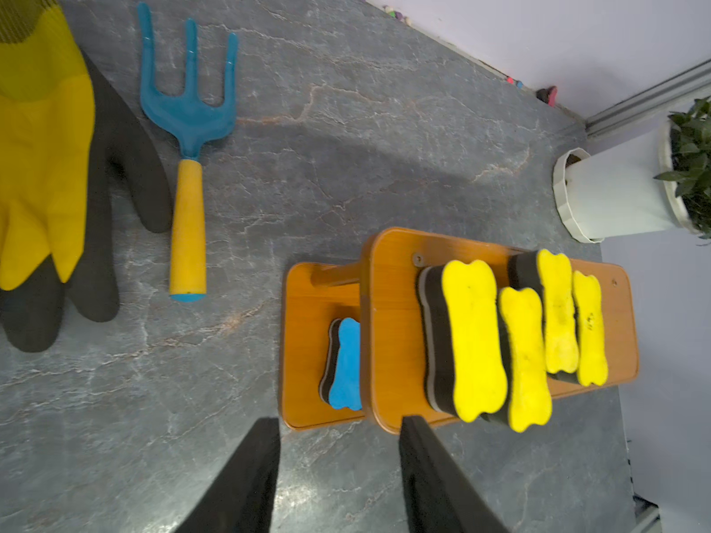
the yellow glove located at (2,152) range from camera = 0.17 metres
the hand rake located at (189,184) depth from viewpoint = 0.22 metres
d(the yellow glove located at (2,152), the hand rake located at (189,184)) = 0.10 metres
the surface at (105,190) camera depth = 0.18 metres
the surface at (308,160) vs the surface at (201,233) nearer camera = The surface at (201,233)
measured depth of the surface at (326,220) = 0.30 metres
Distance (the surface at (326,220), the surface at (105,190)) = 0.18 metres
the surface at (120,152)–the surface at (561,381) distance = 0.34 metres
